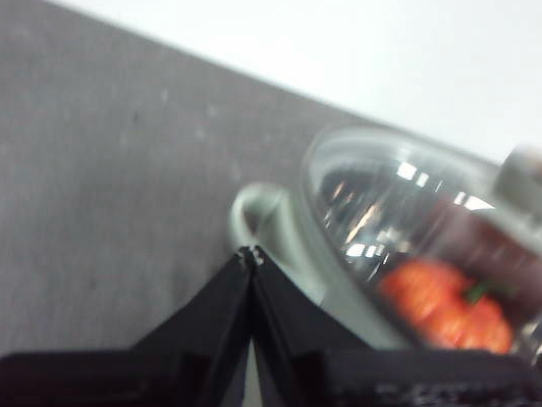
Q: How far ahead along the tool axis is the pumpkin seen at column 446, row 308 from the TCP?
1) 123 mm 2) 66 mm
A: 1
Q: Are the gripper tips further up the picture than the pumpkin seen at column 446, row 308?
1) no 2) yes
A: 2
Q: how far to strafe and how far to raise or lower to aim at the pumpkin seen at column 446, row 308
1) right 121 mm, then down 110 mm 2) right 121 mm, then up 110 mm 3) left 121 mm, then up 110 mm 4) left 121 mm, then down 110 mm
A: 1
